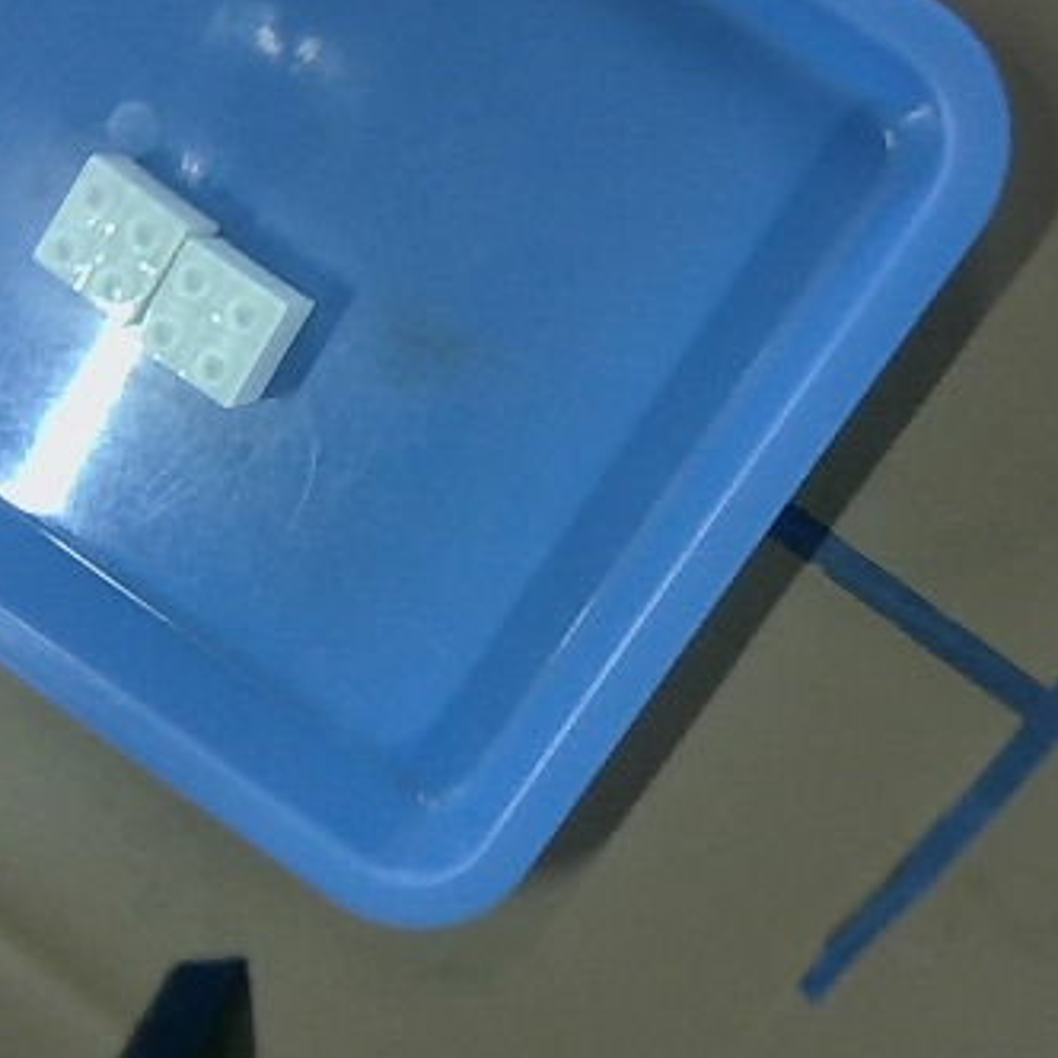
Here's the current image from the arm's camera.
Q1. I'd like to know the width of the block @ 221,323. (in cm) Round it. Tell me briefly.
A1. The block @ 221,323 has a width of 4 centimetres.

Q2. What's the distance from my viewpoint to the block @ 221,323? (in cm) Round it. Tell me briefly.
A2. Measured from the camera, the block @ 221,323 is 38 centimetres away.

